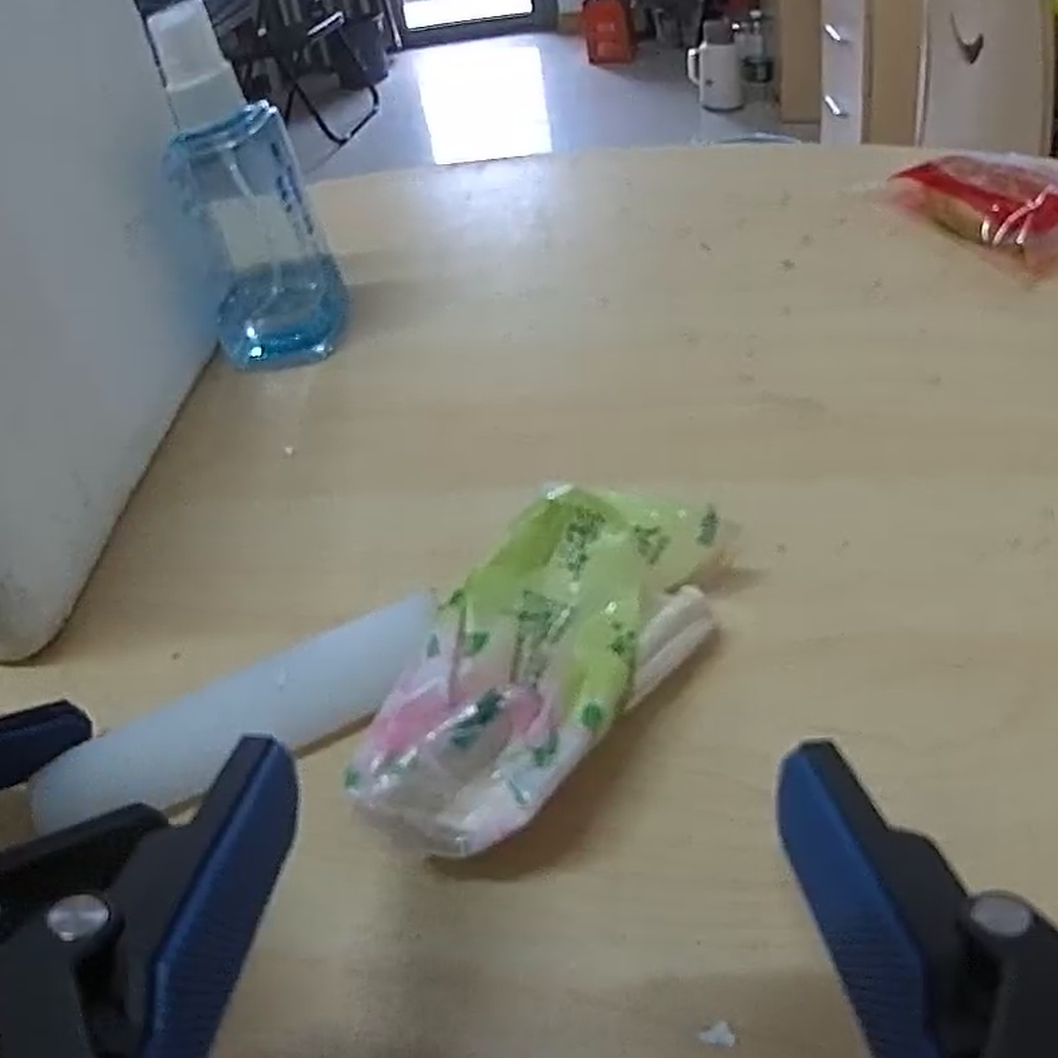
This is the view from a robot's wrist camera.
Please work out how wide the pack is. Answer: I'd say 1.5 in.
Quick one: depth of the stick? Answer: The depth is 6.7 in.
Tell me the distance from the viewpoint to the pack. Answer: Close to 5.5 in.
